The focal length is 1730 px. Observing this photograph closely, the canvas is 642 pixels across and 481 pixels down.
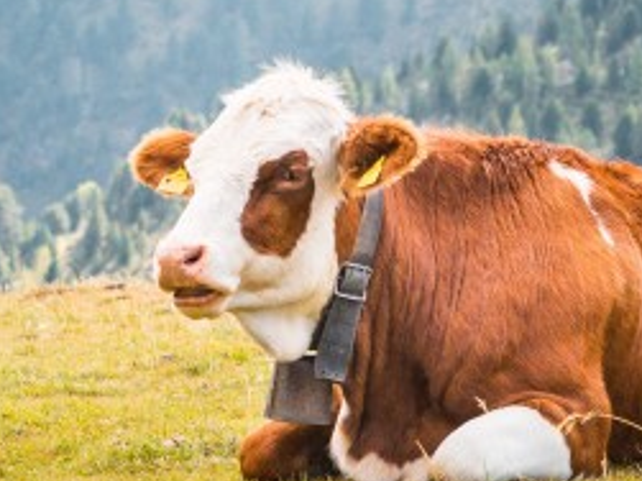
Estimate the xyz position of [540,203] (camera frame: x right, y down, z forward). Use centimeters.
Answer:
(158, -27, 1262)

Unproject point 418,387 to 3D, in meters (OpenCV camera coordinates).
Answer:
(0.66, 1.01, 12.07)

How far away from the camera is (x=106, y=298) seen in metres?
26.9

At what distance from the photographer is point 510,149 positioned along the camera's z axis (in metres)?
13.1

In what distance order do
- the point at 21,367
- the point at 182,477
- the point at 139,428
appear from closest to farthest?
1. the point at 182,477
2. the point at 139,428
3. the point at 21,367

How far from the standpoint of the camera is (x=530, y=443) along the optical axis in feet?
37.2

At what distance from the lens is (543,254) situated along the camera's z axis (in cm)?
1223

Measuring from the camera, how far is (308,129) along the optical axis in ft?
38.4

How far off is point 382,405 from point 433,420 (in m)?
0.43

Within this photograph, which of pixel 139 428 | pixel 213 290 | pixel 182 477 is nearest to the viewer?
pixel 213 290

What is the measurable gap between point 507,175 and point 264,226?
2261 millimetres

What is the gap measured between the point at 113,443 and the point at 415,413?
12.7 ft

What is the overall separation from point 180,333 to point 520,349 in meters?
11.2

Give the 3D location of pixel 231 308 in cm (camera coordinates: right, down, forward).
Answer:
(-60, 45, 1160)

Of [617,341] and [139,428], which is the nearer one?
[617,341]

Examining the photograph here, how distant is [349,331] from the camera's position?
465 inches

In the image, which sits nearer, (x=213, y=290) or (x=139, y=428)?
(x=213, y=290)

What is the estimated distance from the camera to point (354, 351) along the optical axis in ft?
39.4

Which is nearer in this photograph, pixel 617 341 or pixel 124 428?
pixel 617 341

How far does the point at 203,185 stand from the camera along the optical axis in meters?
11.5

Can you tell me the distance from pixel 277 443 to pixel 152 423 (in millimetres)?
3821

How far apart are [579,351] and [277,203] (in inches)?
89.8

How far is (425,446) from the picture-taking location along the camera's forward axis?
38.7 feet
